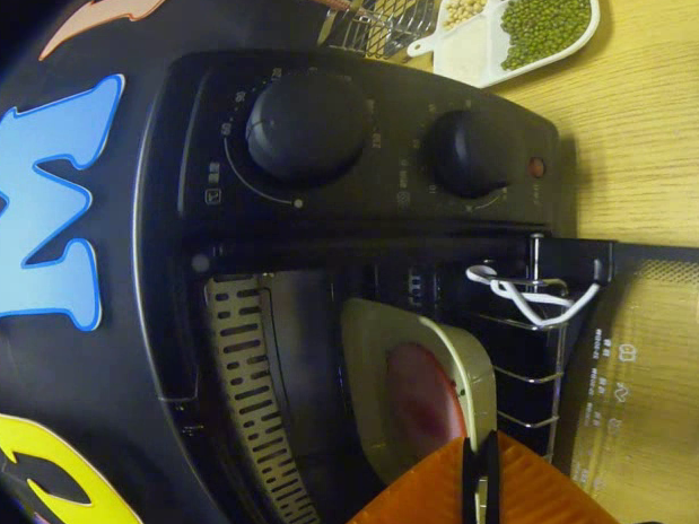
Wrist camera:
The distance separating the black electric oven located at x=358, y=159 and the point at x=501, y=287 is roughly 0.076 m.
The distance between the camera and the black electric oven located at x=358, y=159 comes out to 0.110 m.
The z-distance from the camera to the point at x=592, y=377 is 0.157 m.
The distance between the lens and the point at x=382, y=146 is 0.116 m.
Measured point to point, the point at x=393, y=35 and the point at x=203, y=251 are 0.310 m apart.
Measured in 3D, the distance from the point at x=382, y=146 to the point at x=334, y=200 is 0.027 m.
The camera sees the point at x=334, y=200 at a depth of 0.111 m.
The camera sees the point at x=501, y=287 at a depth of 0.129 m.
